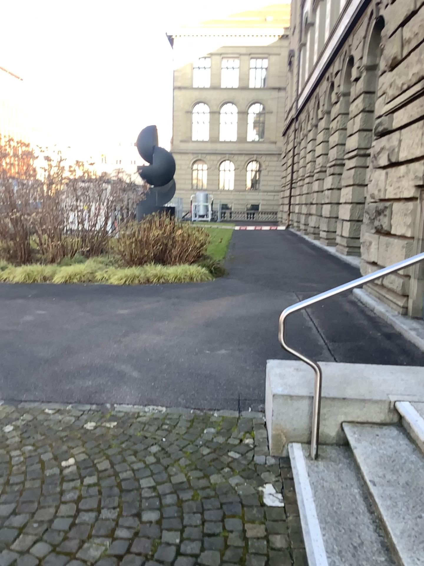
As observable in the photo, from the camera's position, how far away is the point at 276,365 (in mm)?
3385

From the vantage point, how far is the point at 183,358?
4938 mm

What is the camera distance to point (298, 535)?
2.33m

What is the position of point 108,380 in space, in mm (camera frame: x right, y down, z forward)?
(-964, 968, 4375)

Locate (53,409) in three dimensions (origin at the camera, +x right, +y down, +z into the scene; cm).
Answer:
(-128, 107, 379)

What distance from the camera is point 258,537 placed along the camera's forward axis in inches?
91.0

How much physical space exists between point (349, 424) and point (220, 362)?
6.80 ft

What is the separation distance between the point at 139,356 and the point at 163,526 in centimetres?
268

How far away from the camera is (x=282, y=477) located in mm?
2830

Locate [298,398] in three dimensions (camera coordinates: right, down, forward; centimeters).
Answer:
(56, 78, 301)

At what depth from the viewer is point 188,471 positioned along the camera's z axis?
2881mm

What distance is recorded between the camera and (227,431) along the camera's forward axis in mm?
3424

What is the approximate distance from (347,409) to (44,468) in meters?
1.92

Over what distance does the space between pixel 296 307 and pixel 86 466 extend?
1648 millimetres

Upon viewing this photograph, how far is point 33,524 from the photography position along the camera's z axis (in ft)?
7.75

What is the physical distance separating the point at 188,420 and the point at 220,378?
3.04 feet

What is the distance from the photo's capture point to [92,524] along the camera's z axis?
238cm
